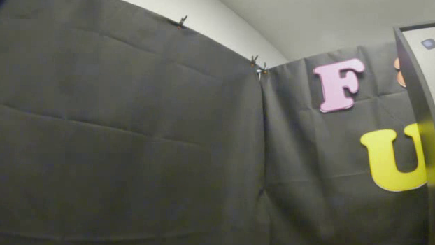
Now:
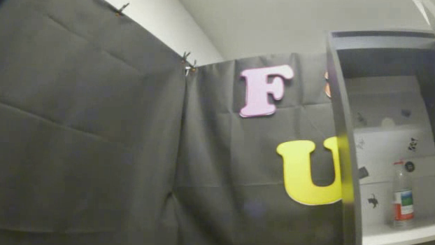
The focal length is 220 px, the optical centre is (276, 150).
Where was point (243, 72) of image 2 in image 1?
[315, 69]
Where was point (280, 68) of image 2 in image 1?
[351, 63]
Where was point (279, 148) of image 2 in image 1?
[362, 138]
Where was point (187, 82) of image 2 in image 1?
[262, 84]
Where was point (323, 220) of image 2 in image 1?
[410, 205]
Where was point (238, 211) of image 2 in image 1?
[329, 202]
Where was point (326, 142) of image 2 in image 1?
[406, 129]
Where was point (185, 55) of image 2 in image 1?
[254, 59]
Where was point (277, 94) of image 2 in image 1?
[353, 88]
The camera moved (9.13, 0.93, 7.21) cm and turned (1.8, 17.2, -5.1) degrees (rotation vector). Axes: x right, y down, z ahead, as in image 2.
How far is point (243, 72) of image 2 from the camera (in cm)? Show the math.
In image 1: (315, 69)
Lens distortion: too large to triangulate
Estimated depth ~ 120.7 cm
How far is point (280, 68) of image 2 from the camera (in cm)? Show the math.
In image 1: (351, 63)
Lens distortion: too large to triangulate
Estimated depth ~ 115.9 cm
